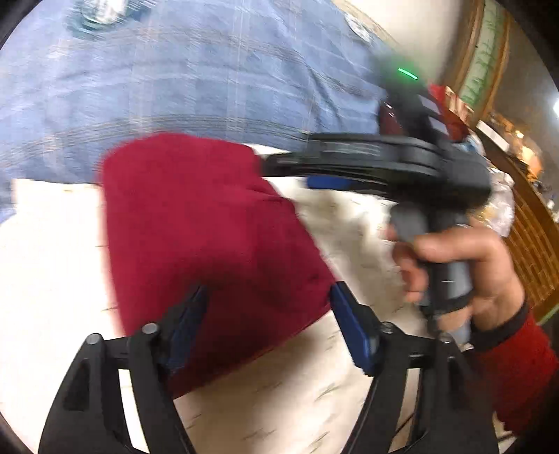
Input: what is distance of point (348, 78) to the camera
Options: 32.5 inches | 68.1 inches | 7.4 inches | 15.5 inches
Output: 15.5 inches
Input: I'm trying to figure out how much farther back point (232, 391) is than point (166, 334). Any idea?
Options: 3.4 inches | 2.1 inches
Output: 2.1 inches
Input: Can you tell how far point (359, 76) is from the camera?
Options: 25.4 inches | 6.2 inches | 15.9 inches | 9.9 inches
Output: 15.9 inches
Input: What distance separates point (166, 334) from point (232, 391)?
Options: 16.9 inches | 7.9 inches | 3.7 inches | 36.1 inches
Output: 3.7 inches
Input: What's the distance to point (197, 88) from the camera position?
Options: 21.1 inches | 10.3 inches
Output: 10.3 inches
